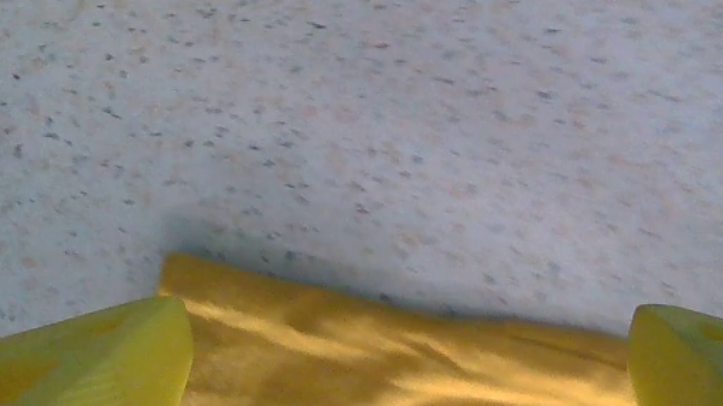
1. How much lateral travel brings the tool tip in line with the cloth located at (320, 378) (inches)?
Left: 1.1 in
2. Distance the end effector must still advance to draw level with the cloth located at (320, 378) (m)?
0.052 m
